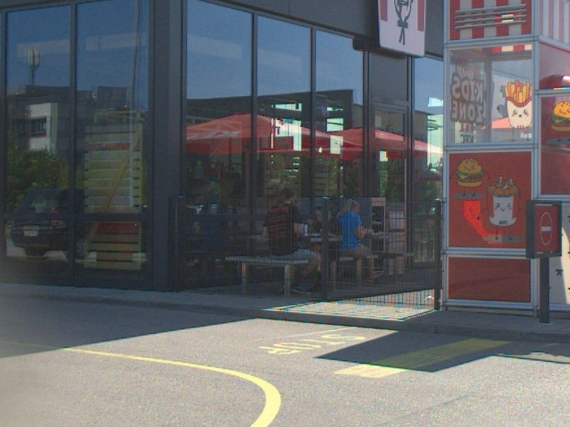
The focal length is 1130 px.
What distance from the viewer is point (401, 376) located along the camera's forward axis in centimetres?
944

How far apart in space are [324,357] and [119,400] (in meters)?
2.60

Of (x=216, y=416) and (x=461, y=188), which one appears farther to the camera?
(x=461, y=188)

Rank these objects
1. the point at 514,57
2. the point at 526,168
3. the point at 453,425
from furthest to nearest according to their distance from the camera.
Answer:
the point at 514,57 → the point at 526,168 → the point at 453,425

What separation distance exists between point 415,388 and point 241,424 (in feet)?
5.90

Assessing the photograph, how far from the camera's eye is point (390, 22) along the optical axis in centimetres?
2059

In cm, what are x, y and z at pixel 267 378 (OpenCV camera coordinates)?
(-14, 128, 929)

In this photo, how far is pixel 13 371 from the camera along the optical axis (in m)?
9.66

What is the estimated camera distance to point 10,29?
18185 millimetres

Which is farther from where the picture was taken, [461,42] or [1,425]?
[461,42]

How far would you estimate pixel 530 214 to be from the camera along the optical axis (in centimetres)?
1240

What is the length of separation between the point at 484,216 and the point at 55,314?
5.23 meters

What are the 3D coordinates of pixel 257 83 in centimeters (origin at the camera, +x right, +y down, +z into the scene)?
(-43, -193, 1768)

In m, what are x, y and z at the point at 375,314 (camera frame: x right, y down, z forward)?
(1.04, 1.11, 13.00)

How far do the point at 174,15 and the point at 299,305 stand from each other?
4.65 meters

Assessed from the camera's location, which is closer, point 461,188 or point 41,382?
point 41,382

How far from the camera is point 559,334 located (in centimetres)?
1152

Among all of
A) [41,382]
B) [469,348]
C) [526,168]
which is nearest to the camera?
[41,382]

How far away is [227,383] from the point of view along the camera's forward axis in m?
9.07

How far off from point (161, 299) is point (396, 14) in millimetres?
8315

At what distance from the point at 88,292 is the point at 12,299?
997mm

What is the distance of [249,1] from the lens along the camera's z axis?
684 inches

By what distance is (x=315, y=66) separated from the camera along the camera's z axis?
19.0m
